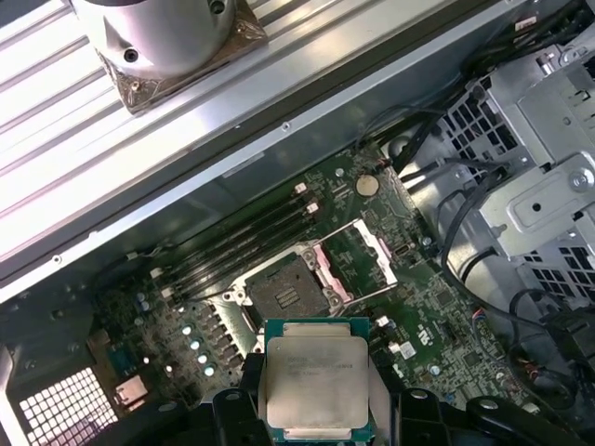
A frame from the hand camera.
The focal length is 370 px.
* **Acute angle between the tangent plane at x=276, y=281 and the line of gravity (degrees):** 89°
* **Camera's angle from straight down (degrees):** 7°
